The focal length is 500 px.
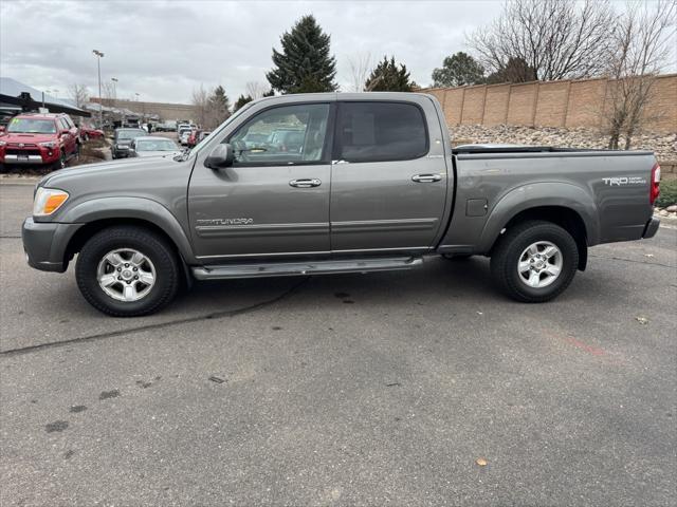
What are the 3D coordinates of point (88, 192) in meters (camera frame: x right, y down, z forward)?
(-2.11, -0.51, 4.24)

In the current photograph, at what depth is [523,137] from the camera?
28.2 meters

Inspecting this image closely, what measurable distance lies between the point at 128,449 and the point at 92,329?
6.20 feet

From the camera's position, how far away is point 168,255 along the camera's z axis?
14.4ft

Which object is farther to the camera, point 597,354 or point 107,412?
point 597,354

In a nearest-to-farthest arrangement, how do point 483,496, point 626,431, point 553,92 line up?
1. point 483,496
2. point 626,431
3. point 553,92

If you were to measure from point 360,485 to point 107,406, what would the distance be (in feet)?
5.47

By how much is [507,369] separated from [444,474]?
1345 millimetres

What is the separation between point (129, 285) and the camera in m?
4.45

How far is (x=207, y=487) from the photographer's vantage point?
239 centimetres

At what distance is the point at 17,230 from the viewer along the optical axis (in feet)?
26.3

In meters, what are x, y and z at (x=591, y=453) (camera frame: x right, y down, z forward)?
(1.35, 1.07, 2.69)

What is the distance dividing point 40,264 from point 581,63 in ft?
127

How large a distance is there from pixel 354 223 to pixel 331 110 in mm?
1047

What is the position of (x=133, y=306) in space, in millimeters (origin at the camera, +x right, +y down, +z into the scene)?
(-1817, 474, 4465)

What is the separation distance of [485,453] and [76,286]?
451 centimetres

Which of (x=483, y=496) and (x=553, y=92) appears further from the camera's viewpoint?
(x=553, y=92)

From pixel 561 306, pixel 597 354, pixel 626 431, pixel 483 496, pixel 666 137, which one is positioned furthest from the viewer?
pixel 666 137

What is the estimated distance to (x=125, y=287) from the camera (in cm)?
445

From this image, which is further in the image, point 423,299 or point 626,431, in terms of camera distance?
point 423,299

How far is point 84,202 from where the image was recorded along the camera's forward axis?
423 centimetres

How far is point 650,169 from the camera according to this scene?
4.84 m

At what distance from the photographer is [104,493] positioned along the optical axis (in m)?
2.34
